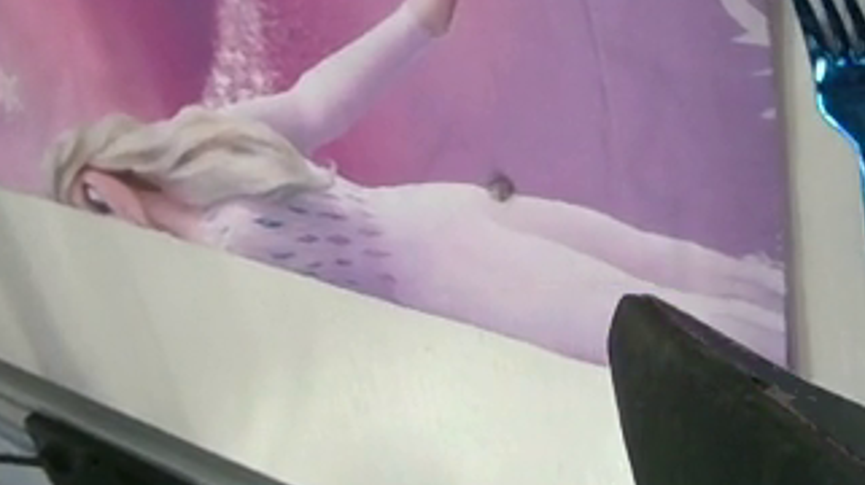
Question: Assuming x increases rightward, does the slim blue utensil @ x=850, y=25 have a smaller x-coordinate than the image's centre pixel?
A. yes
B. no
Answer: B

Question: To put the slim blue utensil @ x=850, y=25 dead centre, is aiming the camera a bit more to the right the correct fix?
A. no
B. yes
Answer: B

